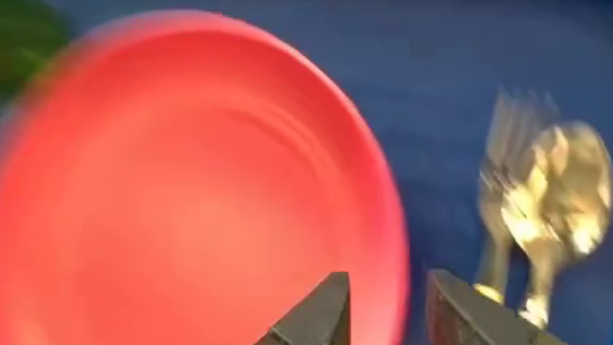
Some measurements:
### Does the point at (174,69) fall at a range of less than 10 centimeters from the camera? Yes or no?
no

### Range to the point at (392,135)? Answer in cm. Number only.
24.4

### Give the depth of the point at (198,303) relative to the camera. Answer in cm. Number only.
26.4

### I'd like the distance from the camera to the point at (471,31). Answer in cm. Number only.
23.5

### Does the point at (502,294) sit beyond the 37 centimeters mark from the camera? Yes or no?
no

### From this vantage point, how far off is the point at (152,268)? Answer in cm. Number only.
27.6

### how far is it the point at (392,135) to the point at (275,241)
Answer in cm. Number only.
8.3

